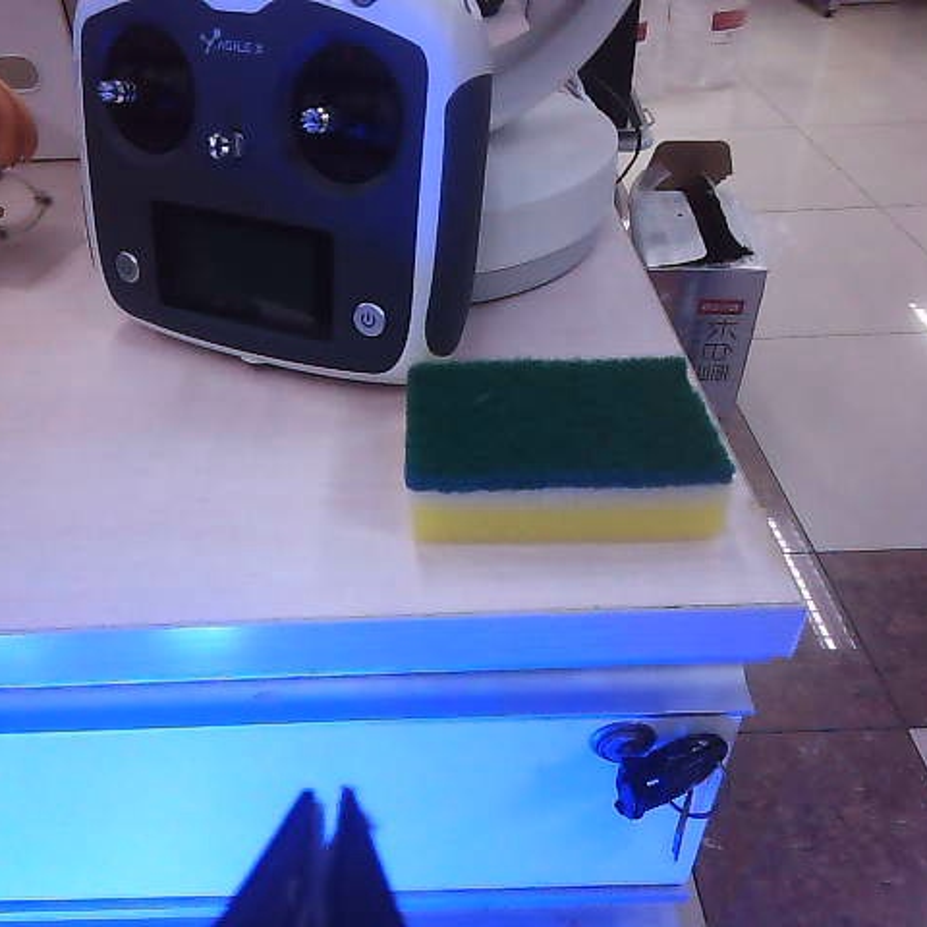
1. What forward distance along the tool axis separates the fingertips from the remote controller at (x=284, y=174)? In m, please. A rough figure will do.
0.27 meters
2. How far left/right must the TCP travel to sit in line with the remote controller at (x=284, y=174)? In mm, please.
42 millimeters left
